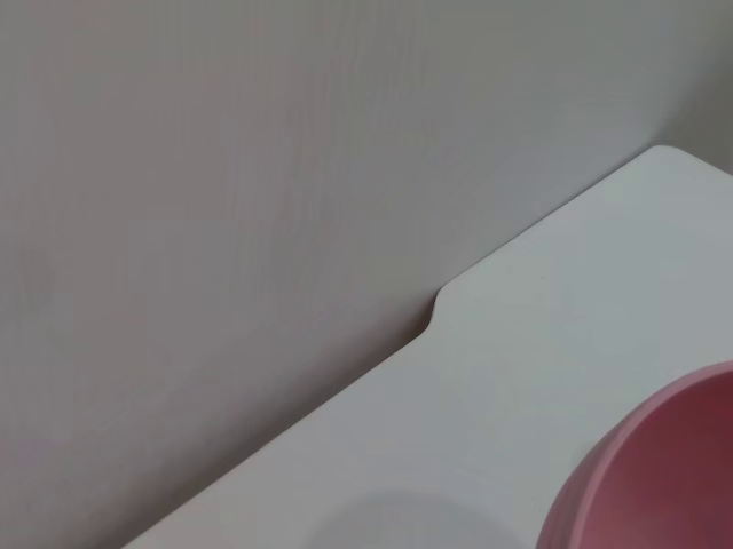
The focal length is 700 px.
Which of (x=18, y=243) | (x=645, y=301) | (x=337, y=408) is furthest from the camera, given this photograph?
(x=645, y=301)

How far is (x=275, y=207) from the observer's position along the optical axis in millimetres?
358

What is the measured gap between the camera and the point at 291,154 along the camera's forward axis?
1.130 feet

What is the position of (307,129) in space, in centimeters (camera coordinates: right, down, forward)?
(-2.5, -7.3, 34.2)

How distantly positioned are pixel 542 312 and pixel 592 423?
10.8cm

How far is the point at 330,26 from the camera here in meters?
0.314

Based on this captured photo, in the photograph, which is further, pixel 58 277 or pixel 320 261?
pixel 320 261

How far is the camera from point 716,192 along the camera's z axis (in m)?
0.719

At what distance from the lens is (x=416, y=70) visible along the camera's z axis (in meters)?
0.381

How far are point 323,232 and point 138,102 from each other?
158 mm

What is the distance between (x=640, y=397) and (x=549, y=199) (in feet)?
0.691

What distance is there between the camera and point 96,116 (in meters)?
0.254

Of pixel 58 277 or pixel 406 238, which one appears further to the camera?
pixel 406 238

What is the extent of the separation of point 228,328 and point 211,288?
3.9cm

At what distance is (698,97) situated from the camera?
2.656 feet

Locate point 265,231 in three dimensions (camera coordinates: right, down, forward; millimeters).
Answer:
(-49, -24, 364)

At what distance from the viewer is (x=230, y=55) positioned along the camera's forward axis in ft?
0.928

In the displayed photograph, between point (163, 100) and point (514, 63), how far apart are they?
0.264 metres

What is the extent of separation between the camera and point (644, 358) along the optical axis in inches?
21.13

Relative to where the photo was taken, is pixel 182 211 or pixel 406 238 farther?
pixel 406 238

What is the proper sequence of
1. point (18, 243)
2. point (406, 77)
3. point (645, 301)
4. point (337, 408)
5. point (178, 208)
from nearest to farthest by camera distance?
1. point (18, 243)
2. point (178, 208)
3. point (406, 77)
4. point (337, 408)
5. point (645, 301)

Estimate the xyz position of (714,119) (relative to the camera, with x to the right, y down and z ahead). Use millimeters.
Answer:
(465, -208, 923)

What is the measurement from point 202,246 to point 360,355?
22.6 centimetres
